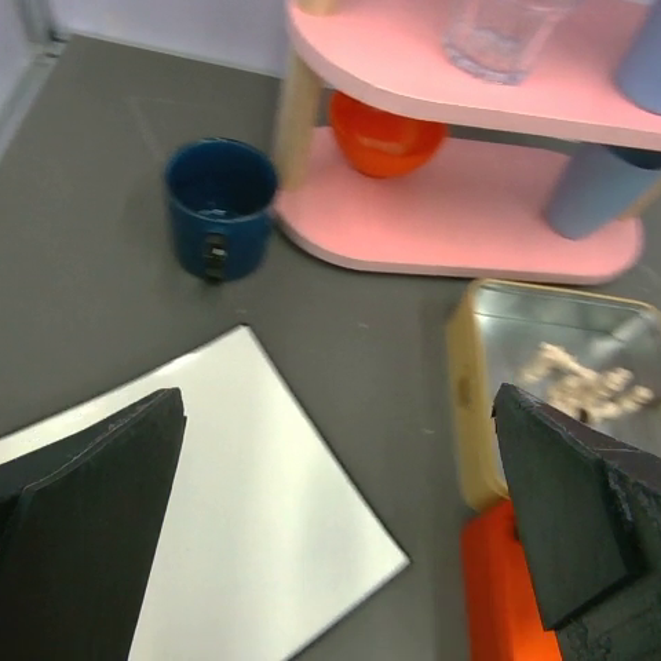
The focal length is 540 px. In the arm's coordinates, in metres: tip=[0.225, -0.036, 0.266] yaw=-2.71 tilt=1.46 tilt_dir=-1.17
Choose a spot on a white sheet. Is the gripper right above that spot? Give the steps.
White sheet: pixel (273, 547)
Where the gripper would land: (259, 561)
Error right in the picture ≈ 0.009 m
Error up in the picture ≈ 0.009 m
Picture right, in the arm's axes = (cos(yaw), sin(yaw)) = (cos(-2.71), sin(-2.71)) = (-0.908, -0.418)
Picture up, in the arm's axes = (-sin(yaw), cos(yaw)) = (0.418, -0.908)
Move = error right × picture right + error up × picture up = 0.009 × (-0.908, -0.418) + 0.009 × (0.418, -0.908) = (-0.004, -0.012) m
New position = tip + move = (0.225, -0.036) + (-0.004, -0.012) = (0.221, -0.048) m
Length of the move = √((-0.004)² + (-0.012)²) = 0.013 m
Lined up (within 0.02 m)? 0.013 < 0.02, so yes
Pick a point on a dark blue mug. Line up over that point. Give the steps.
Dark blue mug: pixel (221, 179)
Where the gripper would land: (259, 561)
Error right in the picture ≈ -0.060 m
Error up in the picture ≈ 0.292 m
Picture right, in the arm's axes = (cos(yaw), sin(yaw)) = (cos(-2.71), sin(-2.71)) = (-0.908, -0.418)
Picture up, in the arm's axes = (-sin(yaw), cos(yaw)) = (0.418, -0.908)
Move = error right × picture right + error up × picture up = -0.060 × (-0.908, -0.418) + 0.292 × (0.418, -0.908) = (0.177, -0.240) m
New position = tip + move = (0.225, -0.036) + (0.177, -0.240) = (0.402, -0.276) m
Length of the move = √(0.177² + (-0.240)²) = 0.298 m
Lined up before the move (within 0.02 m)? 0.298 ≥ 0.02, so no
